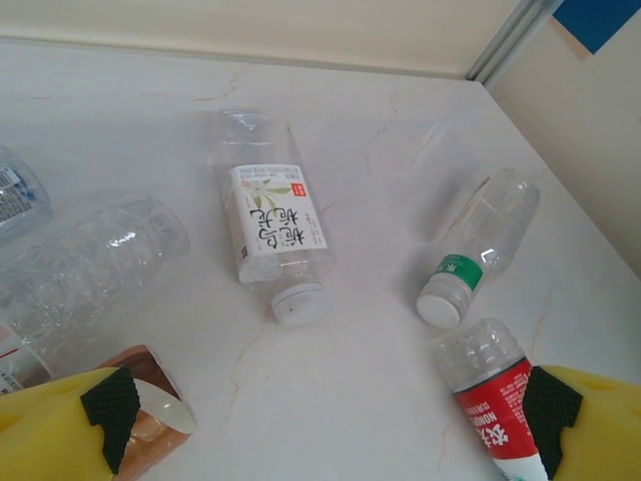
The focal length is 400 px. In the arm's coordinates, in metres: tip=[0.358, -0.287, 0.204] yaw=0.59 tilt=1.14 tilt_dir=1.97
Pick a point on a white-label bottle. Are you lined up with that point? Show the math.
White-label bottle: pixel (270, 235)
Spot straight below the gripper: (208, 477)
Offset right in the picture ≈ 0.011 m
Offset up in the picture ≈ 0.146 m
Picture right, in the arm's axes = (cos(yaw), sin(yaw)) = (cos(0.59), sin(0.59)) = (0.831, 0.556)
Picture up, in the arm's axes = (-sin(yaw), cos(yaw)) = (-0.556, 0.831)
Move = offset right × picture right + offset up × picture up = 0.011 × (0.831, 0.556) + 0.146 × (-0.556, 0.831) = (-0.072, 0.127) m
Target = tip + move = (0.358, -0.287) + (-0.072, 0.127) = (0.286, -0.160) m
Length of the move = √((-0.072)² + 0.127²) = 0.146 m
Lined up (within 0.02 m)? 0.146 ≥ 0.02, so no
